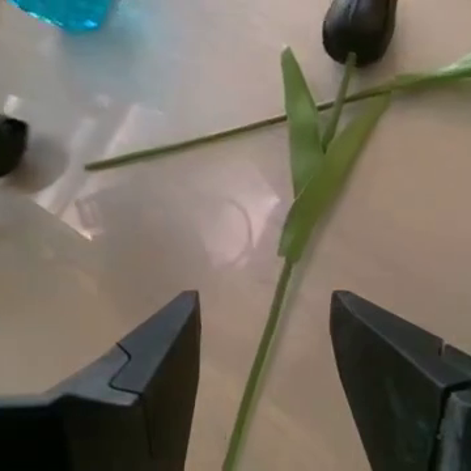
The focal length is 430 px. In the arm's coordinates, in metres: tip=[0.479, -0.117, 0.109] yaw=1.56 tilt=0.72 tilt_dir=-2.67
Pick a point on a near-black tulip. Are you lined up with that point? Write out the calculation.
Near-black tulip: pixel (360, 26)
Spot straight below the gripper: (337, 327)
Error right in the image ≈ 0.023 m
Error up in the image ≈ 0.141 m
Image right, in the arm's axes = (cos(yaw), sin(yaw)) = (cos(1.56), sin(1.56)) = (0.011, 1.000)
Image up, in the arm's axes = (-sin(yaw), cos(yaw)) = (-1.000, 0.011)
Move = error right × image right + error up × image up = 0.023 × (0.011, 1.000) + 0.141 × (-1.000, 0.011) = (-0.141, 0.025) m
New position = tip + move = (0.479, -0.117) + (-0.141, 0.025) = (0.338, -0.092) m
Distance to move = √((-0.141)² + 0.025²) = 0.143 m
Lined up (within 0.02 m)? 0.143 ≥ 0.02, so no
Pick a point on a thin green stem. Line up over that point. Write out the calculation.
Thin green stem: pixel (258, 360)
Spot straight below the gripper: (337, 327)
Error right in the image ≈ -0.040 m
Error up in the image ≈ -0.015 m
Image right, in the arm's axes = (cos(yaw), sin(yaw)) = (cos(1.56), sin(1.56)) = (0.011, 1.000)
Image up, in the arm's axes = (-sin(yaw), cos(yaw)) = (-1.000, 0.011)
Move = error right × image right + error up × image up = -0.040 × (0.011, 1.000) + (-0.015) × (-1.000, 0.011) = (0.015, -0.040) m
New position = tip + move = (0.479, -0.117) + (0.015, -0.040) = (0.494, -0.157) m
Distance to move = √(0.015² + (-0.040)²) = 0.043 m
Lined up before moving (within 0.02 m)? 0.043 ≥ 0.02, so no
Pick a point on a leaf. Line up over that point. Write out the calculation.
Leaf: pixel (312, 156)
Spot straight below the gripper: (337, 327)
Error right in the image ≈ -0.005 m
Error up in the image ≈ 0.082 m
Image right, in the arm's axes = (cos(yaw), sin(yaw)) = (cos(1.56), sin(1.56)) = (0.011, 1.000)
Image up, in the arm's axes = (-sin(yaw), cos(yaw)) = (-1.000, 0.011)
Move = error right × image right + error up × image up = -0.005 × (0.011, 1.000) + 0.082 × (-1.000, 0.011) = (-0.082, -0.004) m
New position = tip + move = (0.479, -0.117) + (-0.082, -0.004) = (0.397, -0.121) m
Distance to move = √((-0.082)² + (-0.004)²) = 0.082 m
Lined up before moving (within 0.02 m)? 0.082 ≥ 0.02, so no
